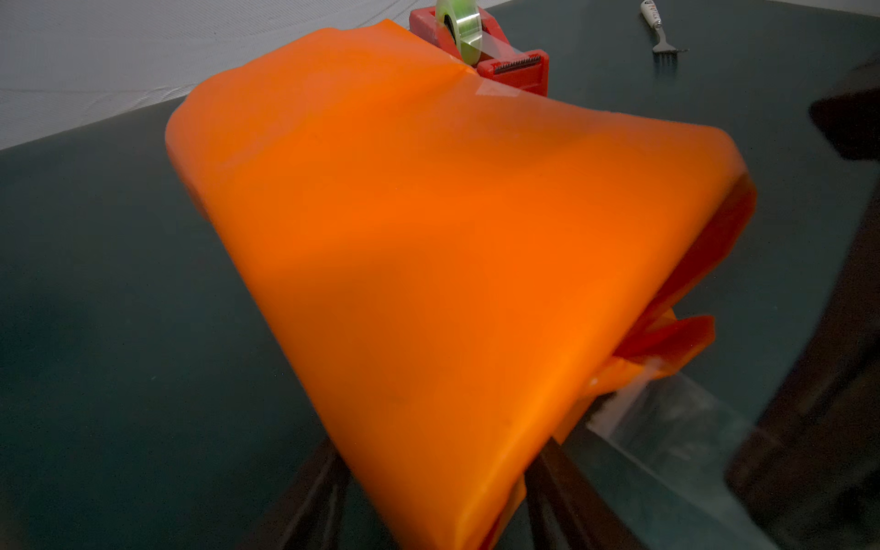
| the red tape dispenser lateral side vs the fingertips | right |
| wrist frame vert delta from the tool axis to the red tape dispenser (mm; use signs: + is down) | -133 |
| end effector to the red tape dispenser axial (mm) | 210 |
